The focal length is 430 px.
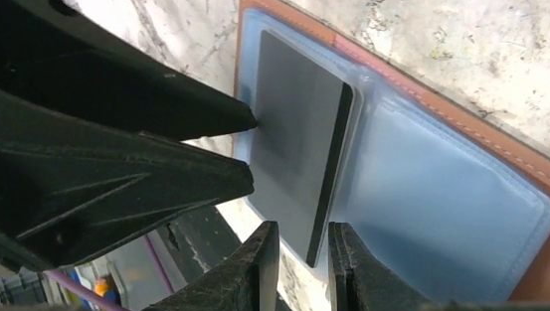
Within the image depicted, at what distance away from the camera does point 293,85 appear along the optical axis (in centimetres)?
16.1

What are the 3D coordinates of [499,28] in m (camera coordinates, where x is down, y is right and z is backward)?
(-0.031, 0.054, -0.099)

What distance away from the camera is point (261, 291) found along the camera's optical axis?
0.319 feet

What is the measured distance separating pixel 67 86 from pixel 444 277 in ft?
0.48

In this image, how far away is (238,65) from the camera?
0.20 m

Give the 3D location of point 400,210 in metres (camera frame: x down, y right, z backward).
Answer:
(0.017, 0.039, -0.129)

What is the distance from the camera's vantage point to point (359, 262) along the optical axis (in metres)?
0.10

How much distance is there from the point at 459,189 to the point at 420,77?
1.37 inches

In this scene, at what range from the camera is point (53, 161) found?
0.15 meters

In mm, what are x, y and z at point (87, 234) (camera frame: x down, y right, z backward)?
(30, -71, -171)

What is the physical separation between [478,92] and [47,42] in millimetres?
140

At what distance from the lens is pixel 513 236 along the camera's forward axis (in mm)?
98

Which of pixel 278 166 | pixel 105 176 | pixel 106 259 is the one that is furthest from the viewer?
pixel 106 259

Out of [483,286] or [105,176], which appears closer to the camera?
[483,286]

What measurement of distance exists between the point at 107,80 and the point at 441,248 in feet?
0.43

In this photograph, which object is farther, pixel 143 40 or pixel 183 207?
pixel 143 40

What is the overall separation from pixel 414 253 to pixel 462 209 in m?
0.03

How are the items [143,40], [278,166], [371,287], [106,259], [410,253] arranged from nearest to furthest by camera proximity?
[371,287]
[410,253]
[278,166]
[143,40]
[106,259]

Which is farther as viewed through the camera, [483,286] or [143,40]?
[143,40]

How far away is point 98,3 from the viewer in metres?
0.41

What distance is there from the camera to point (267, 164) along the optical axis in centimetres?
19.2

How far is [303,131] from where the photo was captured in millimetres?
163
